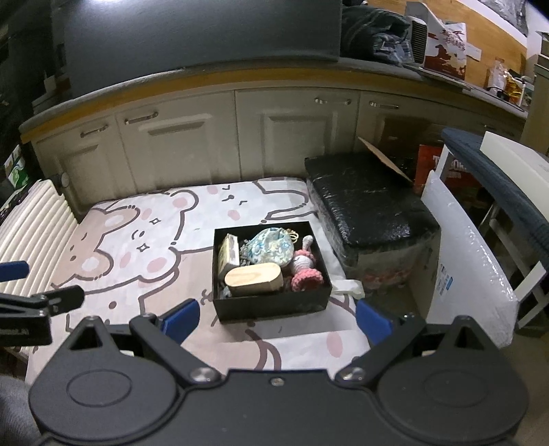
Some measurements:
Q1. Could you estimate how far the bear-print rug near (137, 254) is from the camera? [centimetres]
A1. 55.3

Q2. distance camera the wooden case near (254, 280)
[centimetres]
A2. 40.1

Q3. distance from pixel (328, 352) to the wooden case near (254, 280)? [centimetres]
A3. 17.7

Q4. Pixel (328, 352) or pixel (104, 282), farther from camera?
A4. pixel (104, 282)

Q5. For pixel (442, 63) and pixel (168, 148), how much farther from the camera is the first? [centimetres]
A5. 11.5

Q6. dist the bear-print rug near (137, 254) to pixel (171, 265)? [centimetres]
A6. 11.0

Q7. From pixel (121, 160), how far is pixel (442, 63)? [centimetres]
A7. 136.7

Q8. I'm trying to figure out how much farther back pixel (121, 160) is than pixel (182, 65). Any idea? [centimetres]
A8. 17.7

